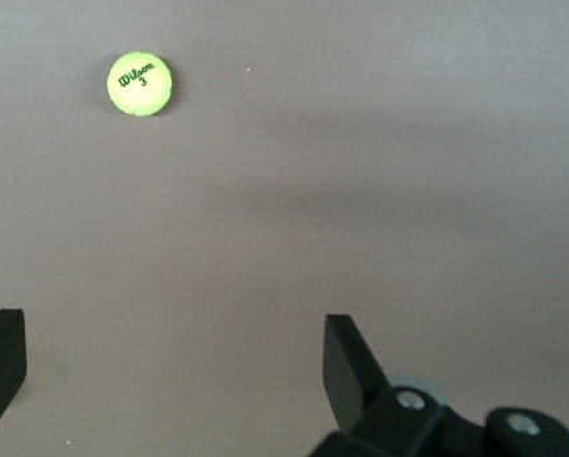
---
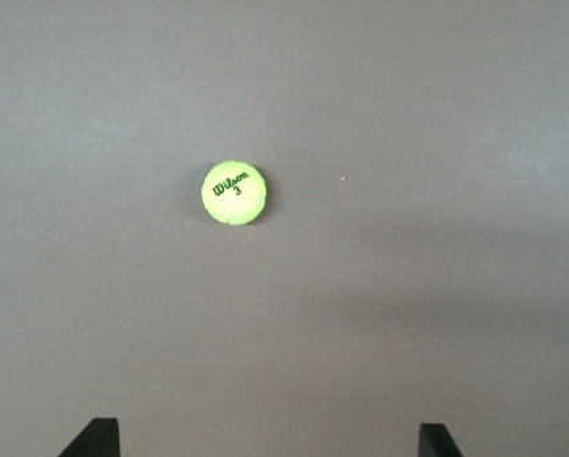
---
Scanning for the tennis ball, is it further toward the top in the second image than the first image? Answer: no
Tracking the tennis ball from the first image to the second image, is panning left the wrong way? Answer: yes
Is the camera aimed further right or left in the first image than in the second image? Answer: right
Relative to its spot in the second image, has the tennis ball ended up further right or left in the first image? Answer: left
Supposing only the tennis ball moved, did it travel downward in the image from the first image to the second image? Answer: yes
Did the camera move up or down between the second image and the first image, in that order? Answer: down
